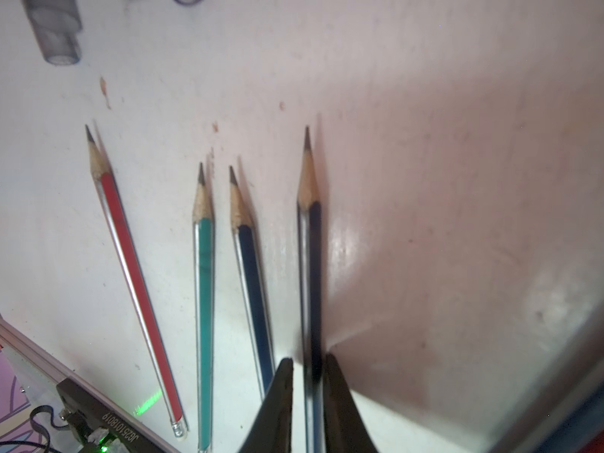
(1) Is the target, the red pencil @ (133, 267), left or right of where the fingers are?
Solution: Left.
(2) To point the jaws dead-on at the black pencil @ (310, 267), how much should they move horizontally and vertically in the gripper's frame?
Solution: Left 0.1 centimetres / up 4.0 centimetres.
(3) Along the approach axis only, how far from the fingertips to the red pencil @ (133, 267)?
Solution: Roughly 4.6 centimetres.
(4) In the camera's picture, would you move the gripper up or down to point at the red pencil @ (133, 267)?
Solution: Up.
